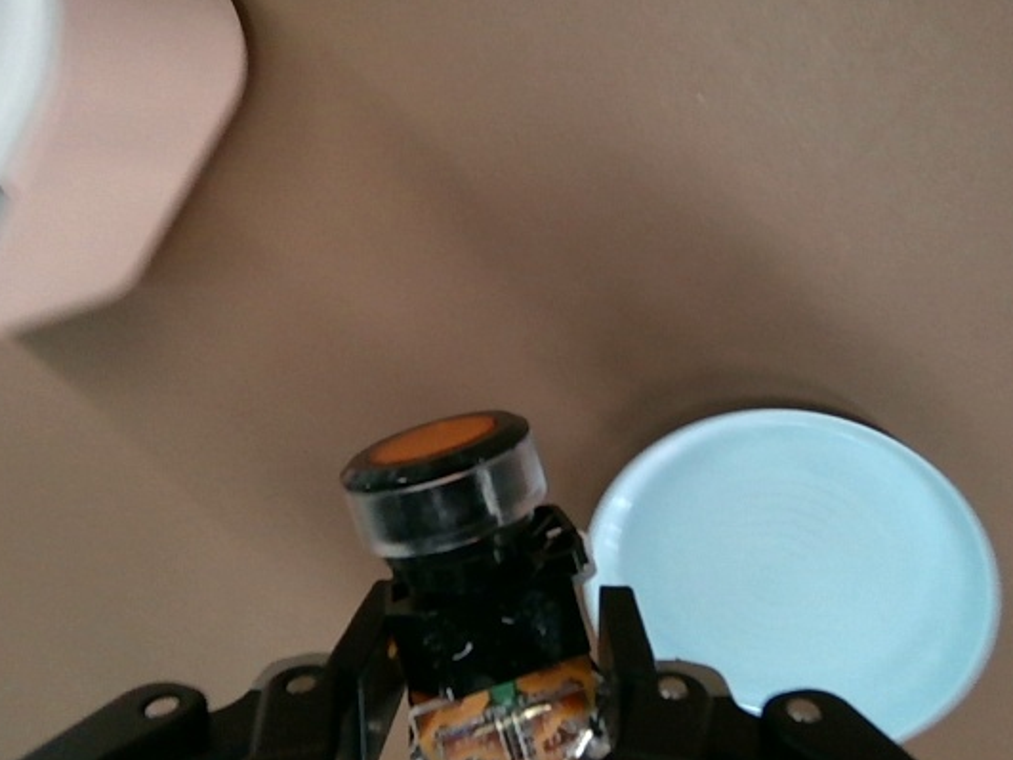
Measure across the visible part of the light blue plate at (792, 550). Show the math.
Actual size ~ 18.3 cm
Edge pixels: (630, 466), (981, 666)
Size in the image = sqrt((981 - 630)**2 + (666 - 466)**2) = 404 px
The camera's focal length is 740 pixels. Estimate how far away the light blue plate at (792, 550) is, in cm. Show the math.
Depth = focal length * actual size / size in the image = 740 * 18.3 / 404 = 33.5 cm
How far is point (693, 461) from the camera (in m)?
0.35
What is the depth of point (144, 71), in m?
0.27
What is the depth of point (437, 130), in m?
0.34
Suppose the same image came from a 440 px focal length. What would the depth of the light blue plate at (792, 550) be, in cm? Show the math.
Depth = focal length * actual size / size in the image = 440 * 18.3 / 404 = 19.9 cm
